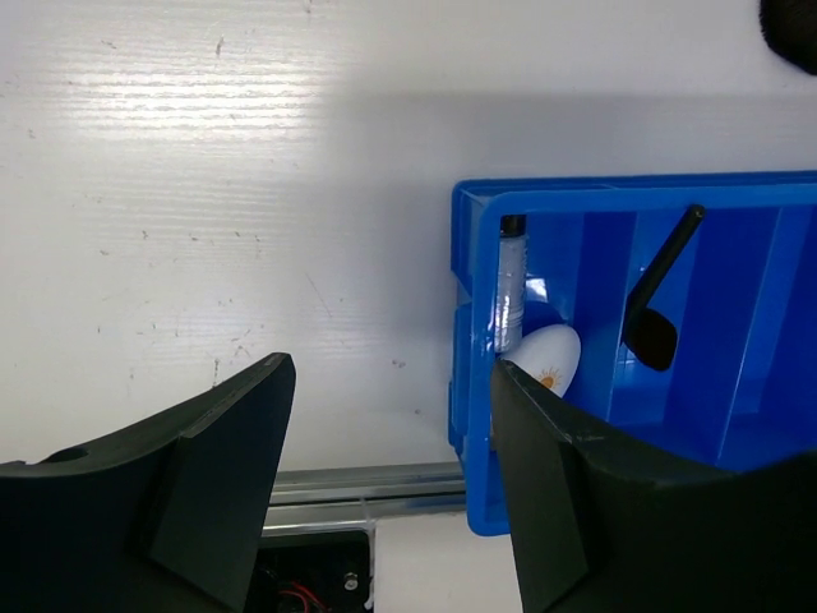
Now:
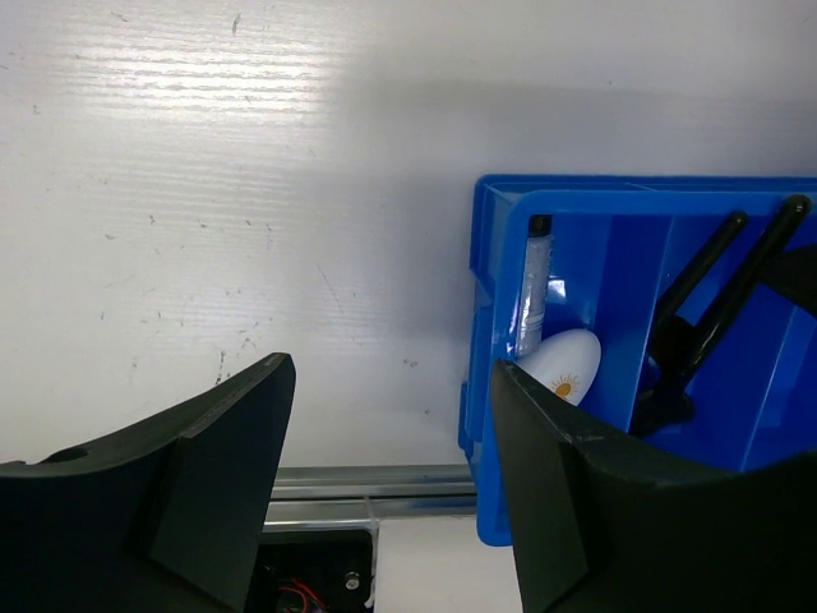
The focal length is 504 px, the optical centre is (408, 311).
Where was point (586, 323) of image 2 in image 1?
[565, 319]
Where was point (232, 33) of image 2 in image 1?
[216, 56]
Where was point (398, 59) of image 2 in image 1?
[374, 75]
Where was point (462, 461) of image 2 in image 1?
[453, 458]
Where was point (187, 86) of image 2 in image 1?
[174, 106]
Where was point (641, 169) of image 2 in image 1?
[610, 170]
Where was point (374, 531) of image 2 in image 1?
[371, 532]
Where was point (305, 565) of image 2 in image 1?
[304, 567]
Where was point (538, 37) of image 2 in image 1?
[505, 50]
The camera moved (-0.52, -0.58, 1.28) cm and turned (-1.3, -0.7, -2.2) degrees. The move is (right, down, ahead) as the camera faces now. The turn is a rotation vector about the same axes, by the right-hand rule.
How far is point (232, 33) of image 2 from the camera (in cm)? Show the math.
Same point in image 1: (216, 56)
Lens distortion: small
Without the rotation = (216, 56) rotated by (1.3, 0.7, 2.2) degrees = (231, 35)
Shift in y = 35 - 33 = 2 px, too small to triangulate
Depth: about 24.5 cm
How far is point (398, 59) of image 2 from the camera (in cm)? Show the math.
Same point in image 1: (374, 75)
Lens distortion: small
Without the rotation = (374, 75) rotated by (1.3, 0.7, 2.2) degrees = (389, 60)
Shift in x = 389 - 398 = -9 px, too small to triangulate
Depth: about 25.8 cm
